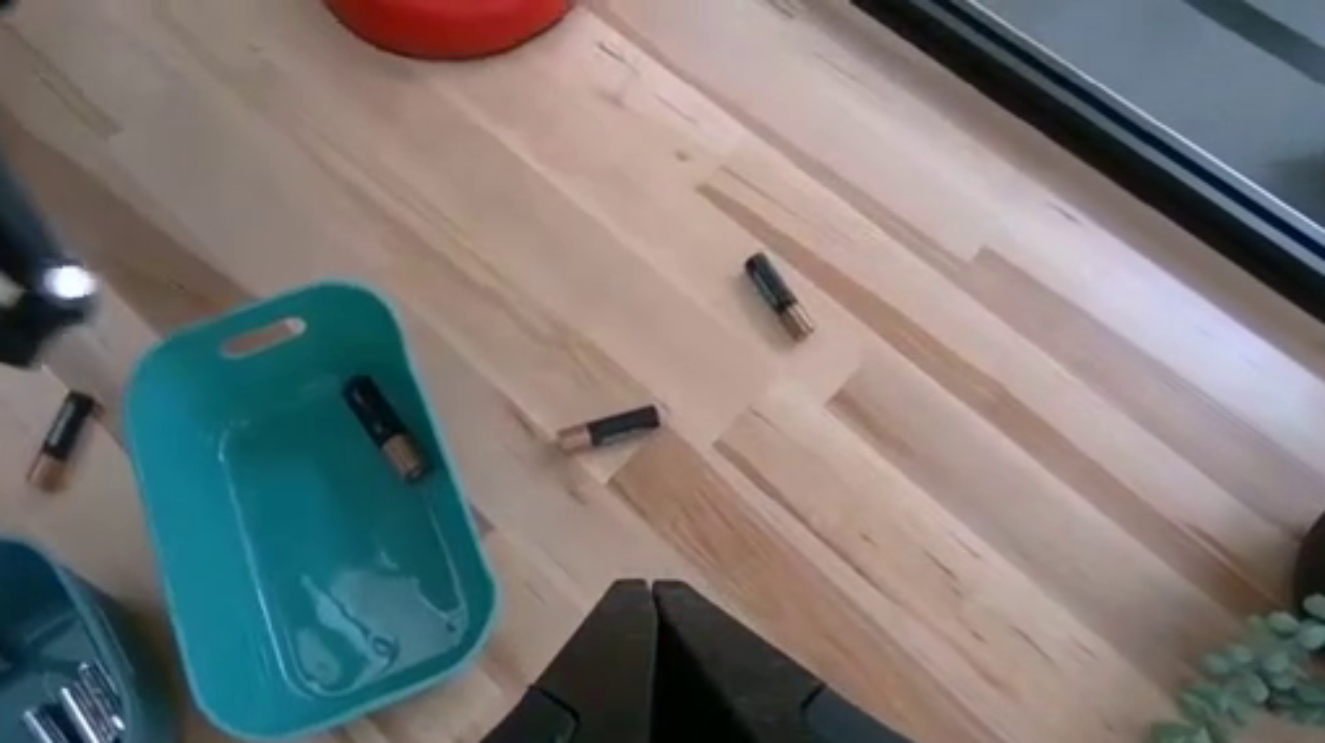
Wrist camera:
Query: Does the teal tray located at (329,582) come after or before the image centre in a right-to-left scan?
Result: after
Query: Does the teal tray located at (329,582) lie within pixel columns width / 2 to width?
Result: no
